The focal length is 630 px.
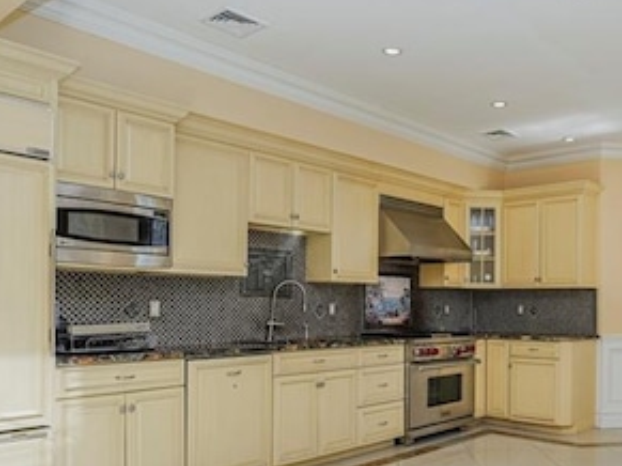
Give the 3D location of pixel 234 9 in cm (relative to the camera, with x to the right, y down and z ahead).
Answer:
(-38, -122, 387)

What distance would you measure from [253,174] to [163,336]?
1239mm

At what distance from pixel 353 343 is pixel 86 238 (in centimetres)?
210

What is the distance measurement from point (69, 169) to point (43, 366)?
1031mm

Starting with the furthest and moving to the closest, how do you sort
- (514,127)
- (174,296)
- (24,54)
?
(514,127) → (174,296) → (24,54)

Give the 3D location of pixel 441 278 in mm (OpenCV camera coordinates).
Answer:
(1296, 453, 6149)

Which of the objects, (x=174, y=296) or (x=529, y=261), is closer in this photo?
(x=174, y=296)

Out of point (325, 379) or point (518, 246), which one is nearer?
point (325, 379)

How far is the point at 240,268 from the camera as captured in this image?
4.43m

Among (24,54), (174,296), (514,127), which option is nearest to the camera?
(24,54)

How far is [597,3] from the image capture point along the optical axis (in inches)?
130

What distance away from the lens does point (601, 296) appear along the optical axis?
19.0 feet

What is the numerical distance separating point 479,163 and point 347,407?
3.10m

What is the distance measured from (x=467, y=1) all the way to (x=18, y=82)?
2.23m

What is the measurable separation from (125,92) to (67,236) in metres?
0.84

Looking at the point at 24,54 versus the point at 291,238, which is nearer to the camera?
the point at 24,54

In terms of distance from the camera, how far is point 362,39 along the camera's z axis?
409cm

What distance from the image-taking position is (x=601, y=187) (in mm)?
5890

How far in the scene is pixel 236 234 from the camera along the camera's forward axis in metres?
4.47

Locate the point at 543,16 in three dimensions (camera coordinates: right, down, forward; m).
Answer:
(1.31, -1.22, 3.52)

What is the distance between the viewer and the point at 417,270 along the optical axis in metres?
6.27

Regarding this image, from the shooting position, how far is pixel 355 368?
16.1 feet

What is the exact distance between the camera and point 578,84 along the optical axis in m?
4.48
